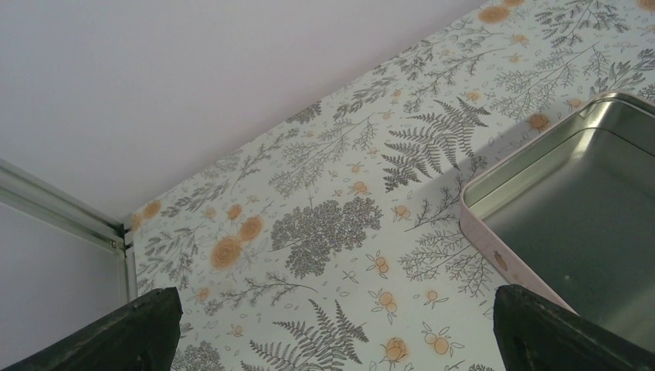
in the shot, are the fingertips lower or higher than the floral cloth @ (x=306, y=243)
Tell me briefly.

In the shot, the fingertips appear lower than the floral cloth @ (x=306, y=243).

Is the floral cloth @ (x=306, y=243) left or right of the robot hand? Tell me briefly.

Left, no doubt.

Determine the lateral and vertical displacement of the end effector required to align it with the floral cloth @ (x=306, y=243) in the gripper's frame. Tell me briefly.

You'd move 3.0 cm left and 14.4 cm down.

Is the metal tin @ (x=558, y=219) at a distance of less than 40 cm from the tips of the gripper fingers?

yep

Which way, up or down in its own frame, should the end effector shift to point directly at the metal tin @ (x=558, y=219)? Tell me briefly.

Shift down.

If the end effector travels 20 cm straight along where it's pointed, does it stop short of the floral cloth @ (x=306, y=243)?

yep

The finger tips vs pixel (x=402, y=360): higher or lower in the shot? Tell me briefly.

The finger tips are higher in the shot.

